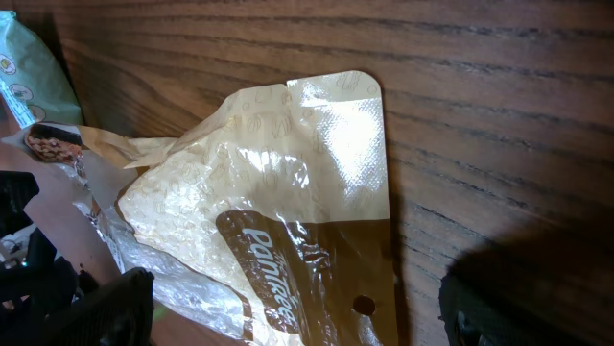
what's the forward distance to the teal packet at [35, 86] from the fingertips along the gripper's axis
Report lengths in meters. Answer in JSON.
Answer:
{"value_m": 0.138}
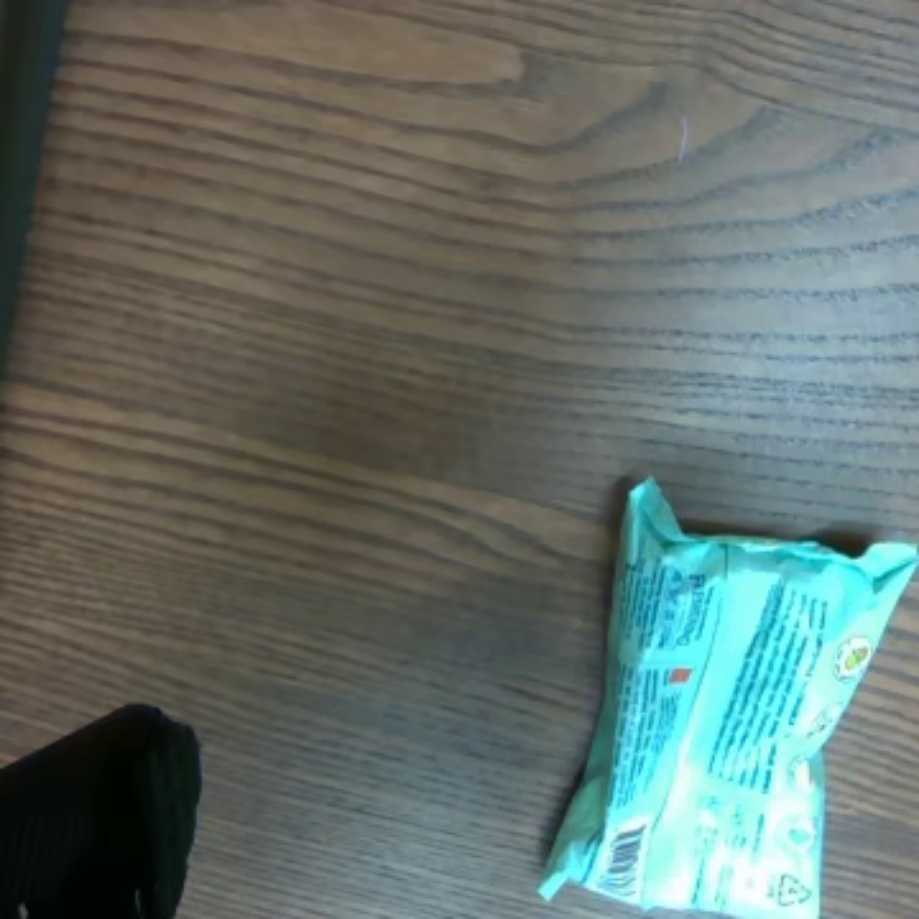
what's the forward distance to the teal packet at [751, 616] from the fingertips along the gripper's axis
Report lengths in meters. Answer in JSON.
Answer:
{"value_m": 0.100}
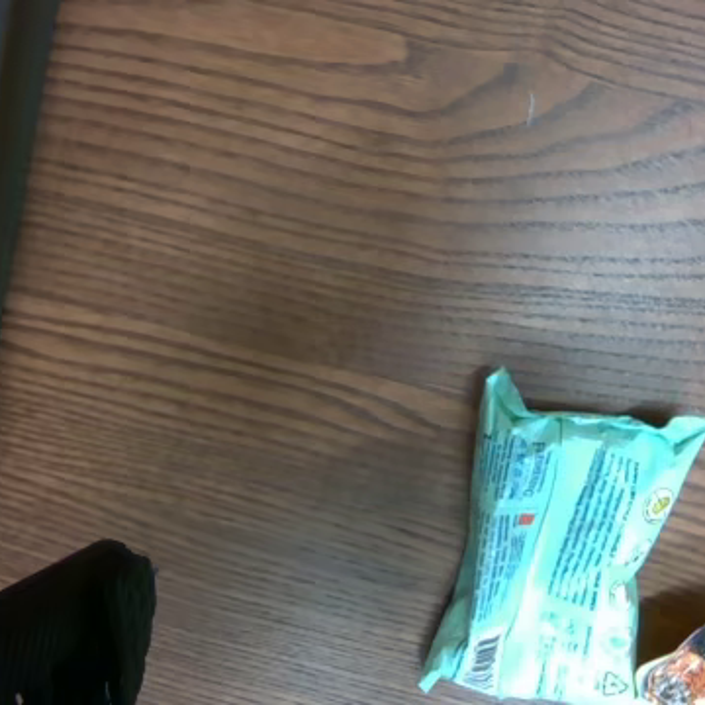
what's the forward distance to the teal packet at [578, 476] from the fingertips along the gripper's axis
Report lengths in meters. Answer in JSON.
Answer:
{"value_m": 0.100}
